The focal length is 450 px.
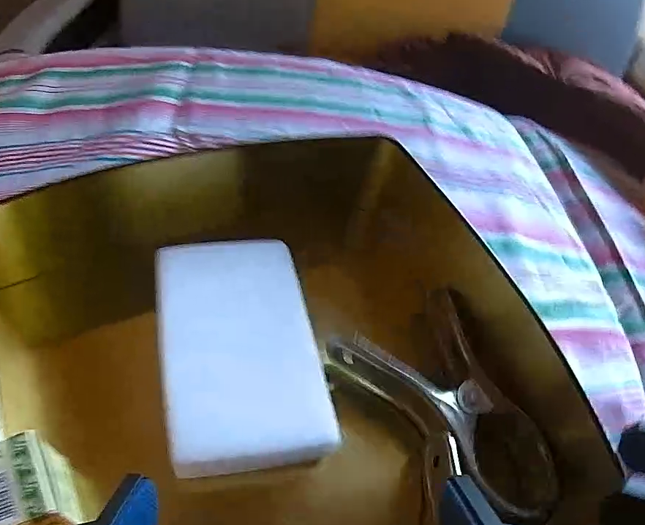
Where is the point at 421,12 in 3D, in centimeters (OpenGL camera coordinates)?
(19.8, 50.8, -78.8)

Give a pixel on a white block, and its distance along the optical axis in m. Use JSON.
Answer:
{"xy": [241, 358], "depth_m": 0.159}

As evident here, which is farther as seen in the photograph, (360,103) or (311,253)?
(360,103)

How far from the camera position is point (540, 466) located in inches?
5.91

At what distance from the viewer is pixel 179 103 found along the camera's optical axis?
0.973ft

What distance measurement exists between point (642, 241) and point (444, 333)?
301 millimetres

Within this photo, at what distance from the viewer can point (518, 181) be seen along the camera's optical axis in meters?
0.331

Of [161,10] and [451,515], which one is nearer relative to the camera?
[451,515]

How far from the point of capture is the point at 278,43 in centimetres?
81.3

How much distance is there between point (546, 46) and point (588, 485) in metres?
0.994

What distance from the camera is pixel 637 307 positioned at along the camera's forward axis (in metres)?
0.283

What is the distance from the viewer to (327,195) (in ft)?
0.765

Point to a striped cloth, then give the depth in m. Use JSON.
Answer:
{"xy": [161, 94], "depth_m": 0.301}

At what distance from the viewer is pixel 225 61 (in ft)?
1.151

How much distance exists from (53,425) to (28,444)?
0.135 ft

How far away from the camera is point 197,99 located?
0.304 meters

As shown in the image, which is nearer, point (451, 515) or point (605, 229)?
point (451, 515)

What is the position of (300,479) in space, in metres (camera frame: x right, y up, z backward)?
(-0.008, -0.081, -0.154)

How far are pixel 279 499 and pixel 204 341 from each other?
0.065m
